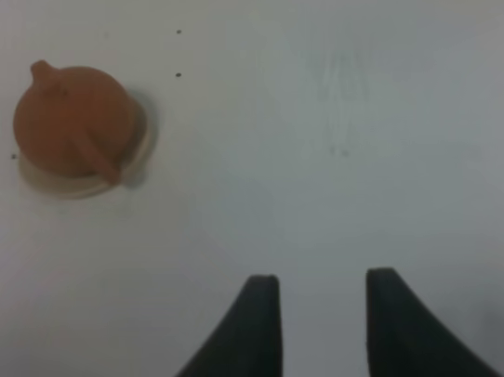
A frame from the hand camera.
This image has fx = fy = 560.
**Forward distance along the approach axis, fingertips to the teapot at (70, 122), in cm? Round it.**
32

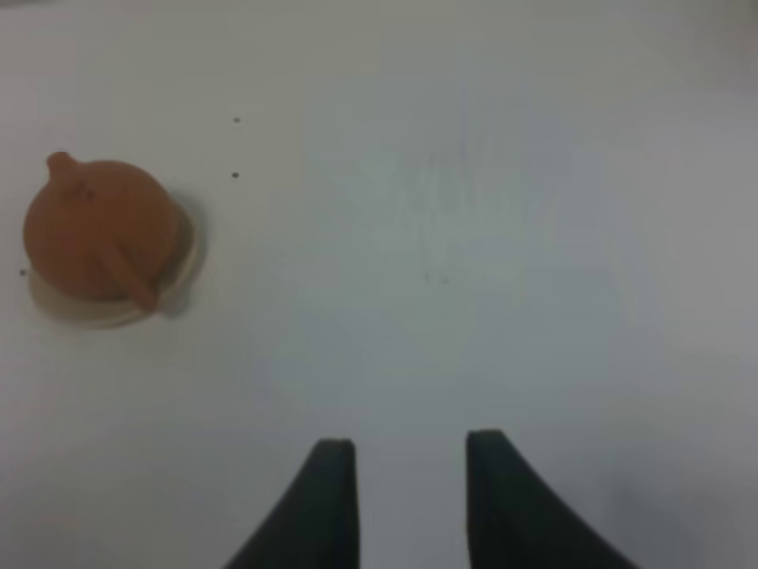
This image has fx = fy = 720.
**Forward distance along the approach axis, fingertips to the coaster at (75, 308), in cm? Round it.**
32

